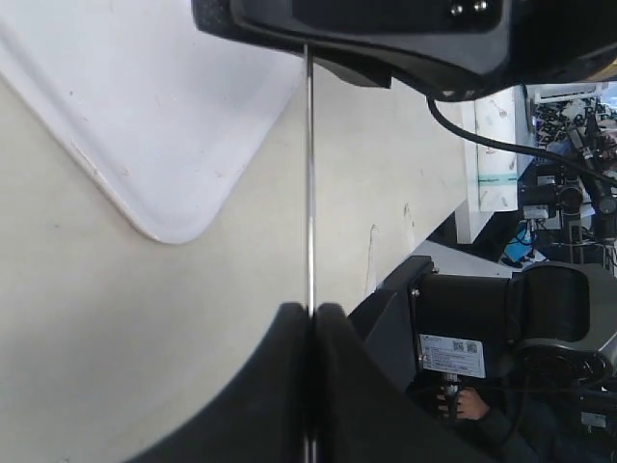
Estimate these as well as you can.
**Question:** Let me check the distance from the spot at pixel column 296, row 313 to the spot at pixel column 199, row 121. (Unit: centimeters)
**Answer:** 17.1cm

**Question:** Straight-line distance, the spot at pixel column 191, row 103 to the spot at pixel column 159, row 317 in centimeters?
**Answer:** 11.0cm

**Question:** Checking: how far is the spot at pixel column 354, row 426 from the spot at pixel column 133, row 293 in centimeters?
**Answer:** 16.6cm

**Question:** Does the camera see the spot at pixel column 296, row 313 from a shorter distance than the spot at pixel column 20, row 111?
**Answer:** yep

